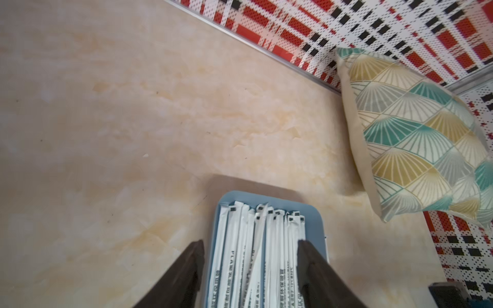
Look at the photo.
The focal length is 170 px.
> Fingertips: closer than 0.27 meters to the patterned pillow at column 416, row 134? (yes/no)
no
